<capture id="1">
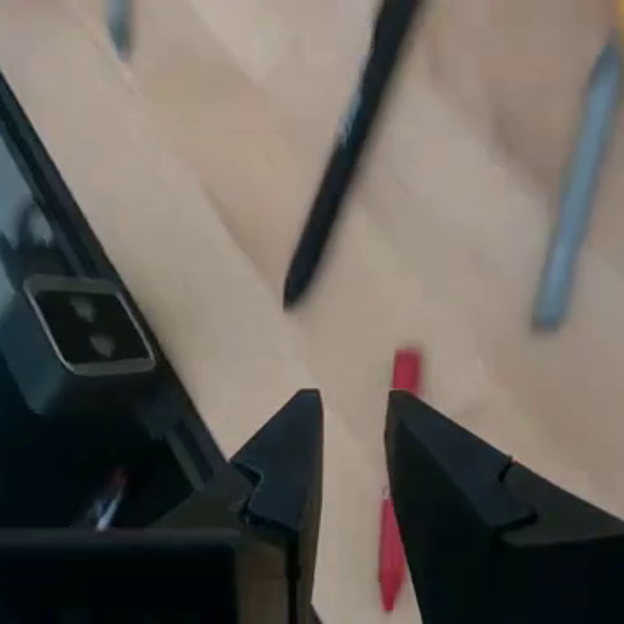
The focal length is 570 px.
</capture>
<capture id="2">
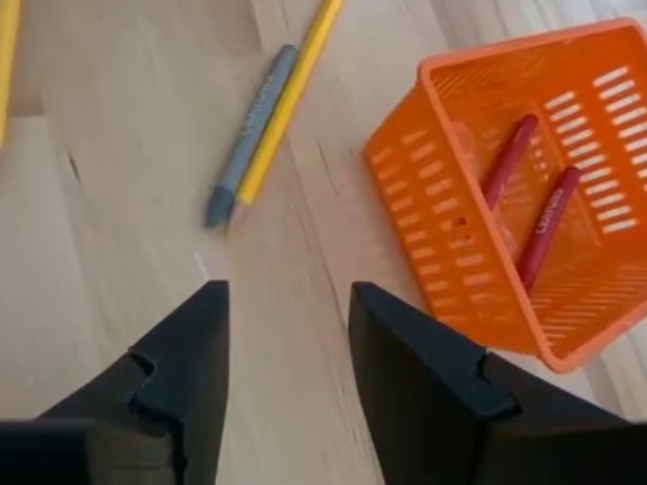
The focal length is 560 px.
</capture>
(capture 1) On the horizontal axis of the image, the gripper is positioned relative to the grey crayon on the left.
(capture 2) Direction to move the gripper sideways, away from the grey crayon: right.
